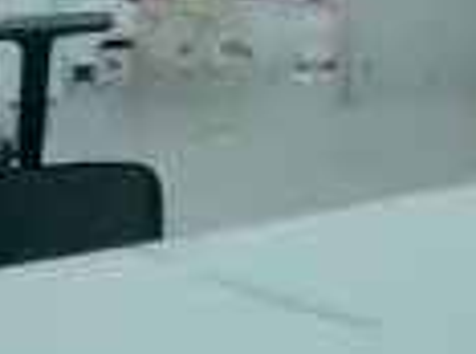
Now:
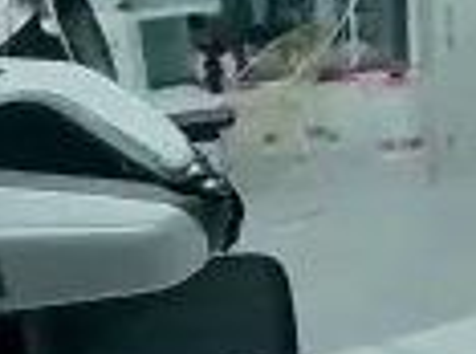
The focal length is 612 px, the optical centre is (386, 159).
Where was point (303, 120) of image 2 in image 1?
[218, 33]
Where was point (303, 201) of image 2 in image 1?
[212, 117]
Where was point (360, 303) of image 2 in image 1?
[252, 220]
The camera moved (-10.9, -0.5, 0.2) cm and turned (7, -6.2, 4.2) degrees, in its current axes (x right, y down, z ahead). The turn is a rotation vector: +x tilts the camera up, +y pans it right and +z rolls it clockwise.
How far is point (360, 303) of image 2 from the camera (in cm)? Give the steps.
Same point in image 1: (252, 220)
Lens distortion: small
With the camera's turn undone = (252, 220) rotated by (-7, 6.2, -4.2) degrees = (326, 302)
Shift in x = 326 - 360 = -34 px
Pixels from centre = 326 - 386 = -60 px
Depth = (focal length · move right - pixels from centre · move ahead) / shift = (612 · (-10.9) - (-60) · 0.2) / (-34) = (-6670.8 - (-12)) / (-34) = -6658.8 / (-34) = 195.8 cm
